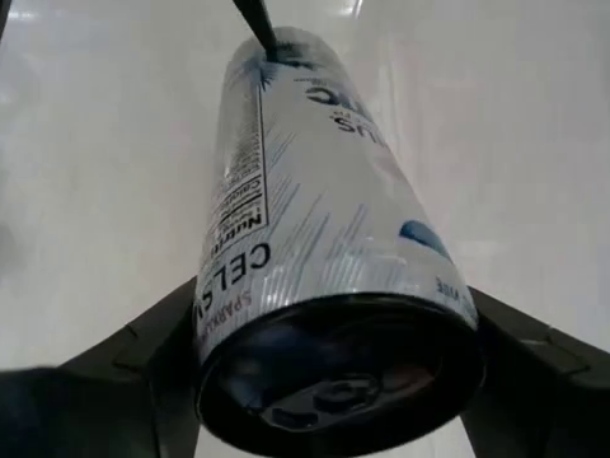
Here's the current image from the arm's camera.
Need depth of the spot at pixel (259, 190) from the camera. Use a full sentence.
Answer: From where the picture was taken, the spot at pixel (259, 190) is about 0.084 m away.
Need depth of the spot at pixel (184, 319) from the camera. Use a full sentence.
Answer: From where the picture was taken, the spot at pixel (184, 319) is about 0.077 m away.
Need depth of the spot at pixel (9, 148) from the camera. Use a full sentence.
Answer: From where the picture was taken, the spot at pixel (9, 148) is about 0.267 m away.
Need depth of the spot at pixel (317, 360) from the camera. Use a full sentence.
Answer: From where the picture was taken, the spot at pixel (317, 360) is about 0.070 m away.
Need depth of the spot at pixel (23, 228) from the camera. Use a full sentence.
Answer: From where the picture was taken, the spot at pixel (23, 228) is about 0.250 m away.
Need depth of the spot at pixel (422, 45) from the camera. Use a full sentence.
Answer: From where the picture was taken, the spot at pixel (422, 45) is about 0.304 m away.
